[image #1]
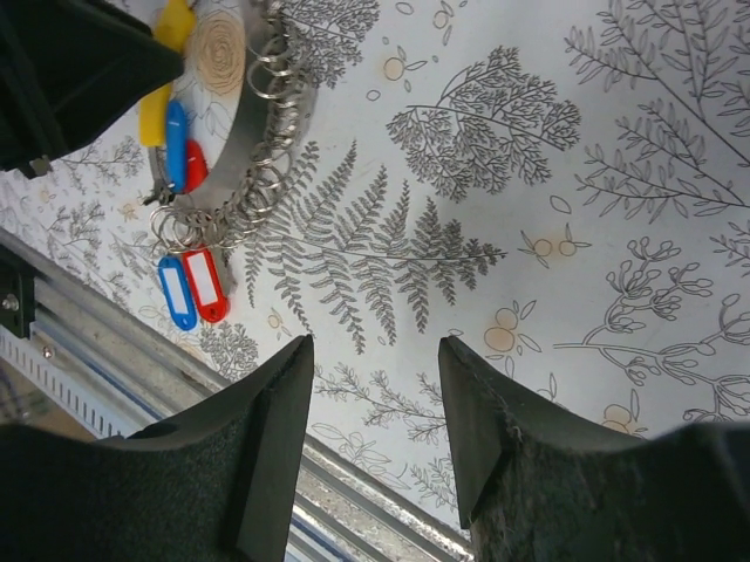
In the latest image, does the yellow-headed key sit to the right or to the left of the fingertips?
Left
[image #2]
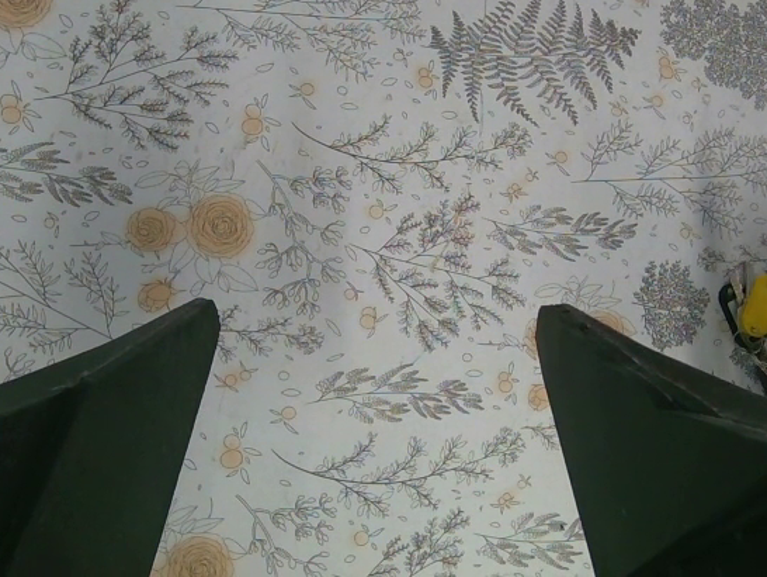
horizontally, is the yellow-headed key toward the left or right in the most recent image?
Right
